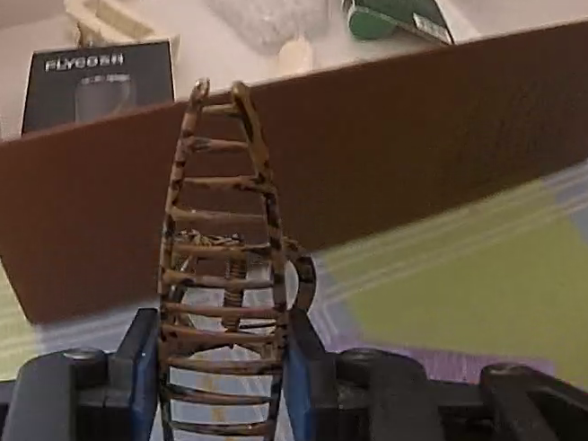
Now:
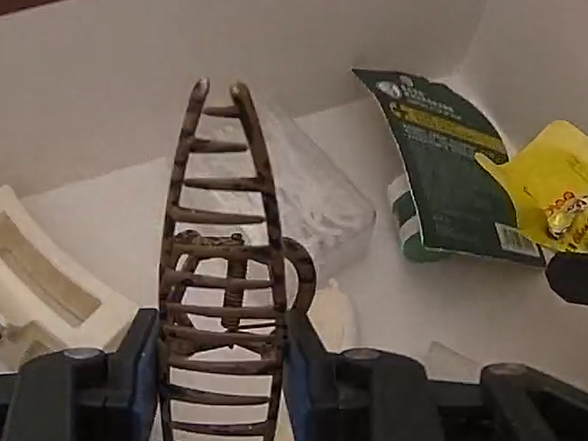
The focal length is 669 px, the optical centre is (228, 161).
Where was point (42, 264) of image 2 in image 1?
[120, 19]
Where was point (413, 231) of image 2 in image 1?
[354, 12]
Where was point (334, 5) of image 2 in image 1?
out of view
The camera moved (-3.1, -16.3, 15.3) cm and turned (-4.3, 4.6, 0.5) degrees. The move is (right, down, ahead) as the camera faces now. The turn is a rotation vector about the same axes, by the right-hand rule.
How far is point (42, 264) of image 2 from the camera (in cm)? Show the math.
In image 1: (120, 19)
Lens distortion: too large to triangulate
Depth by eye: about 25.5 cm
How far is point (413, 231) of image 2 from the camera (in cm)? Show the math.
In image 1: (354, 12)
Lens distortion: small
With the camera's turn undone = (354, 12) rotated by (4.3, -4.6, -0.5) degrees = (299, -40)
Parallax in y = -40 - 231 = -271 px
Pixels from centre = -40 - 161 = -201 px
Depth = (focal length * move down - pixels from centre * move ahead) / parallax = (669 * (-16.3) - (-201) * 15.3) / (-271) = (-10904.7 - (-3075.3)) / (-271) = -7829.4 / (-271) = 28.9 cm
